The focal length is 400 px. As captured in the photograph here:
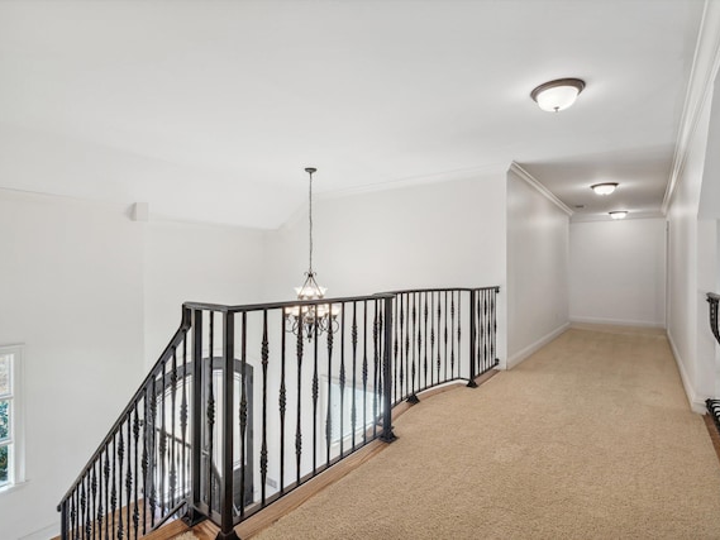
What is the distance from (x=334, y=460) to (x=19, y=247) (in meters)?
4.17

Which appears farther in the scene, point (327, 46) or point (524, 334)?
point (524, 334)

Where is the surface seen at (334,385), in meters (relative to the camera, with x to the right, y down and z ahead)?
(-0.38, 1.77, 6.08)

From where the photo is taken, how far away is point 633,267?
25.3 feet

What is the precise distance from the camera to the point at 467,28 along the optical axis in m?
2.00

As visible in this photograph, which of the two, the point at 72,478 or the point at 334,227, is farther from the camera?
the point at 334,227

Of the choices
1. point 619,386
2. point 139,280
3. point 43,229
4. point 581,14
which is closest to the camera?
point 581,14

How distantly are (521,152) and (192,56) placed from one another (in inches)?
123

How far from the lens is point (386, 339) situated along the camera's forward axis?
2.55 metres

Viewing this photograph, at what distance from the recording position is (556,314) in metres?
6.46

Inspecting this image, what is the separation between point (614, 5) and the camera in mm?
1801

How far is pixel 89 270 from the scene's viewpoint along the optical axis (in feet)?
15.5

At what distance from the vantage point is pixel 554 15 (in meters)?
1.88

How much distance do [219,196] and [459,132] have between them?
3.57m

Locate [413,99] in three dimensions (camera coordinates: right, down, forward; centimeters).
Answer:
(38, -122, 281)

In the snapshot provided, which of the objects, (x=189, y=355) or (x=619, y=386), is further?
(x=189, y=355)

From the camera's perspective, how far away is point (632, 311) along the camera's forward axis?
7720 millimetres

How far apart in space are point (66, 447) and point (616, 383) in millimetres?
5852

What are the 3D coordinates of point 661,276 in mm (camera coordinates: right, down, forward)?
(5777, 121, 7437)

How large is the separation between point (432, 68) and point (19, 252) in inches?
178

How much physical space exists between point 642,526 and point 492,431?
1.03 metres

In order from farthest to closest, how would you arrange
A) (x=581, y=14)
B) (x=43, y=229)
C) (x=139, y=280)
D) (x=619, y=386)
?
(x=139, y=280) > (x=43, y=229) > (x=619, y=386) > (x=581, y=14)

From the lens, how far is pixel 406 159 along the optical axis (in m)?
4.29
